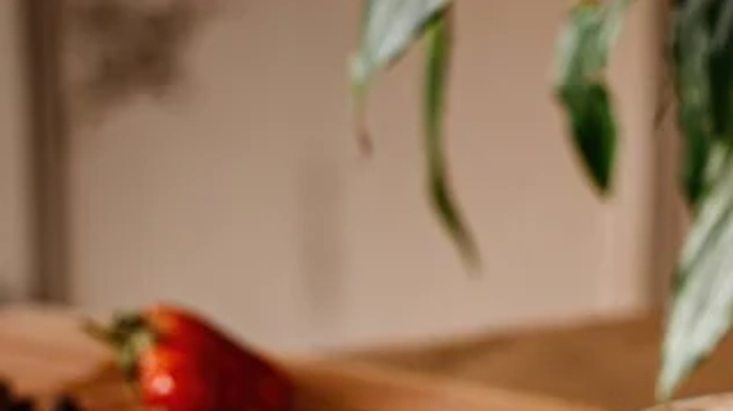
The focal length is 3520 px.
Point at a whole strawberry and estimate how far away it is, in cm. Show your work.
Position in the image: (194, 368)
Endpoints: (88, 324), (288, 409)
Size in pixels = sqrt((288 - 88)^2 + (409 - 324)^2) = 217 px
Real size ≈ 5.5 cm
Depth = focal length * real size / size in pixels = 3520 * 5.5 / 217 = 89.2 cm
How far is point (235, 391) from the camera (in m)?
0.884
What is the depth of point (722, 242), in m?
0.809
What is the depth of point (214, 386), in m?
0.878
